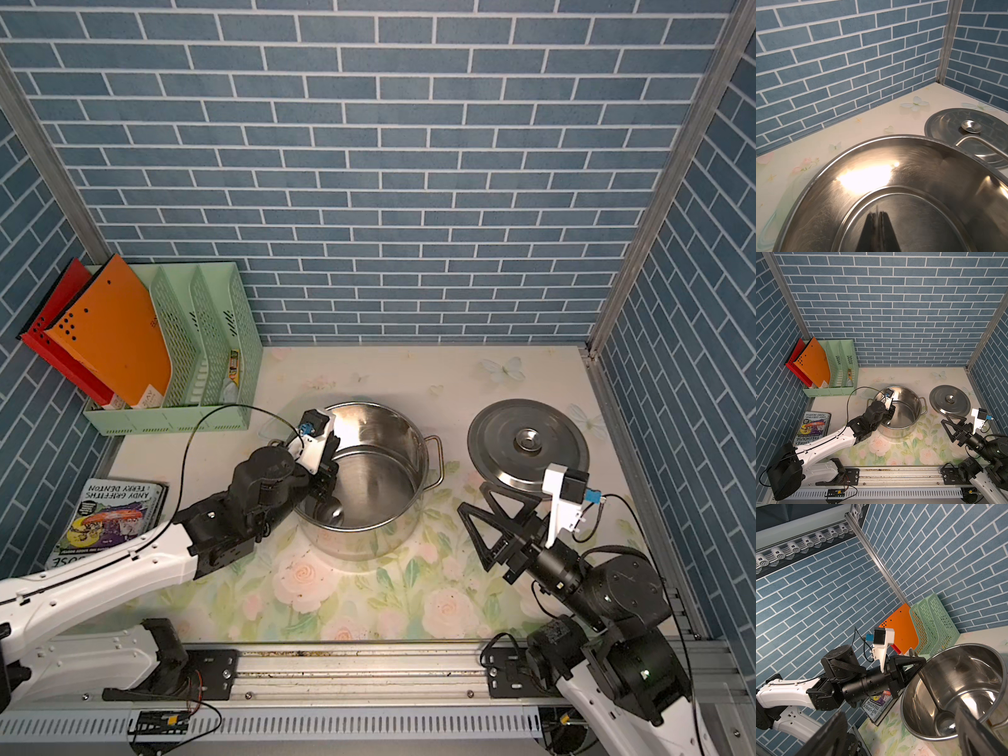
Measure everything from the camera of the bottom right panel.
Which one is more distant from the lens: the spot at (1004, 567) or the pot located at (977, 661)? the spot at (1004, 567)
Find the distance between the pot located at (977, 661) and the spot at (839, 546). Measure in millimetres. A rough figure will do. 900 millimeters
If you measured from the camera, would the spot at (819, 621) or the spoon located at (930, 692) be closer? the spoon located at (930, 692)
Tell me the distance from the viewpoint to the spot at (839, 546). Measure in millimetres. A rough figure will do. 881 millimeters
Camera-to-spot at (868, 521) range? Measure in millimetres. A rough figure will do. 844 millimeters
